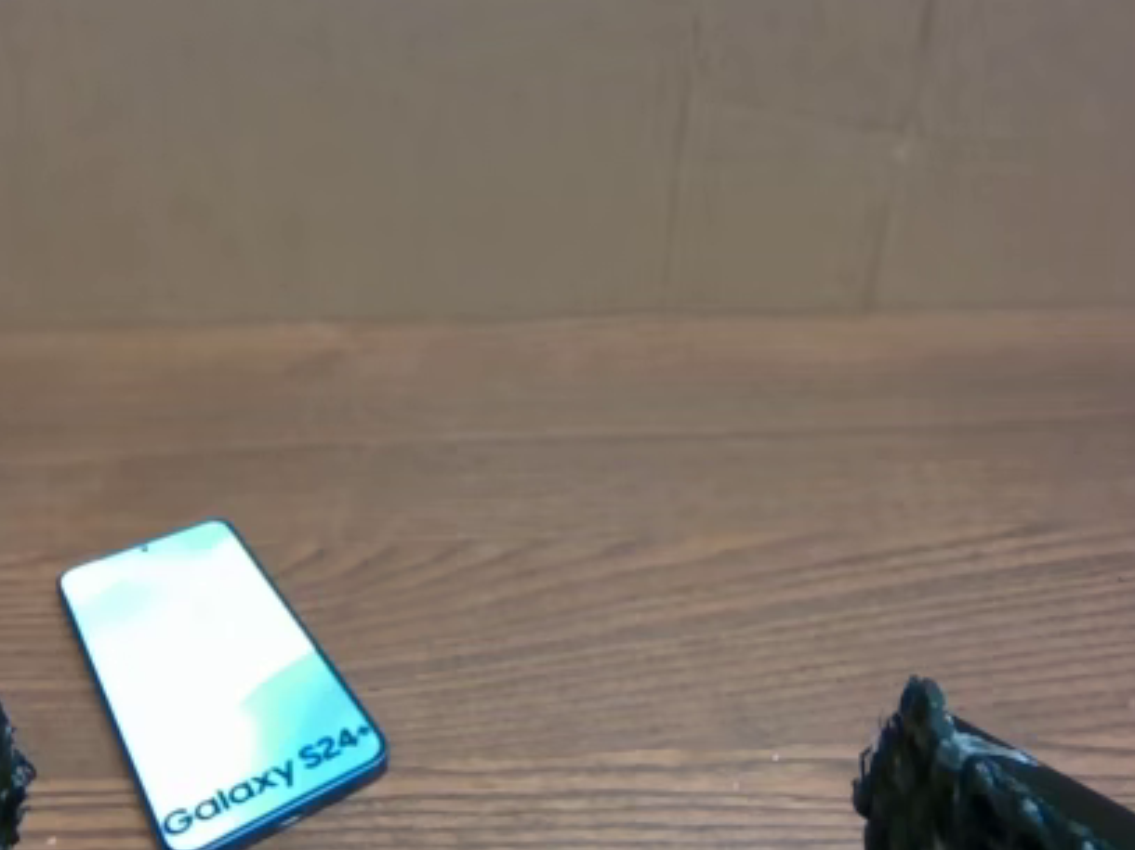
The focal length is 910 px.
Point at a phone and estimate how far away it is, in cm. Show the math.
Pixel: (244, 723)
Edge pixels: (116, 726), (318, 646)
Size in pixels = √((318 - 116)² + (726 - 646)²) = 217 px
Actual size ≈ 7.3 cm
Distance from the camera = focal length × actual size / size in pixels = 910 × 7.3 / 217 = 30.6 cm
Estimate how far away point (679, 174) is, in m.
0.59
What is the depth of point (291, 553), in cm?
40.1
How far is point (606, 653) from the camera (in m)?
0.34
